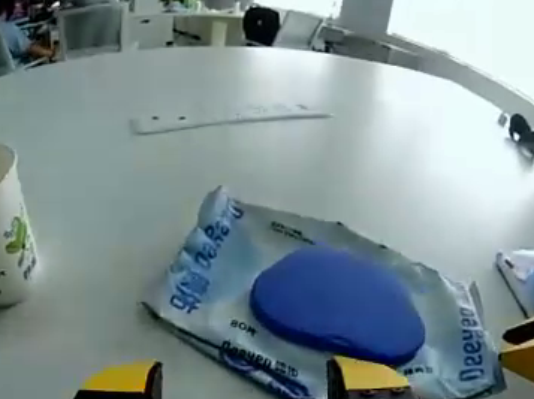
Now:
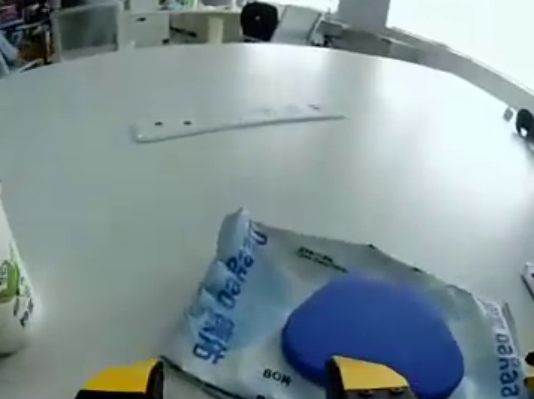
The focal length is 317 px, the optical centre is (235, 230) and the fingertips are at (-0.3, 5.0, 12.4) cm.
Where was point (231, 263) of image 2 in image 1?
[209, 230]
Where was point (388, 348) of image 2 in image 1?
[349, 314]
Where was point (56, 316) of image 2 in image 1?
[55, 273]
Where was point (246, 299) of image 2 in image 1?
[221, 263]
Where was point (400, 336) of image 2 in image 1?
[361, 304]
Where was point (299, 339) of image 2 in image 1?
[267, 299]
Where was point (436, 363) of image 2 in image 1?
[395, 330]
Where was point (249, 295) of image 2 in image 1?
[224, 259]
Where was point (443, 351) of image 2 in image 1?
[404, 320]
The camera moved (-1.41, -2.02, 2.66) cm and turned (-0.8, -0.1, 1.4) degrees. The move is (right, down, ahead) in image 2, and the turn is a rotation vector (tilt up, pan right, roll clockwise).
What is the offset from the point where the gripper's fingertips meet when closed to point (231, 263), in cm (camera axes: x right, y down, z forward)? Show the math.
Match in image 1: (209, 230)
Lens distortion: small
With the camera's turn undone = (209, 230) rotated by (0.8, 0.1, -1.4) degrees = (210, 226)
Disparity in y = 226 - 263 = -37 px
Pixels from centre = 226 - 230 = -4 px
Depth = (focal length * move down - pixels from centre * move ahead) / disparity = (317 * (-2.02) - (-4) * 2.66) / (-37) = (-640.34 - (-10.64)) / (-37) = -629.7 / (-37) = 17.0 cm
Right of the camera = (x - centre x) * depth / focal length = (231 - 235) * 17.0 / 317 = -0.2 cm
Down from the camera = (y - centre y) * depth / focal length = (263 - 230) * 17.0 / 317 = 1.8 cm
Offset = (right, down, depth) - fingertips = (-0.2, 1.8, 17.0) - (-0.3, 5.0, 12.4) = (0.1, -3.2, 4.6) cm
If I closed now, would that point be between the fingertips? no
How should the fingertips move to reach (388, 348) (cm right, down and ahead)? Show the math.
Match in image 1: (349, 314)
Lens distortion: too large to triangulate
Estimated depth: about 14.6 cm
Right of the camera: about 8.1 cm
Down from the camera: about 6.3 cm
Offset = (right, down, depth) - fingertips = (8.1, 6.3, 14.6) - (-0.3, 5.0, 12.4) = (8.4, 1.3, 2.2) cm
If I closed now, would that point be between the fingertips? no
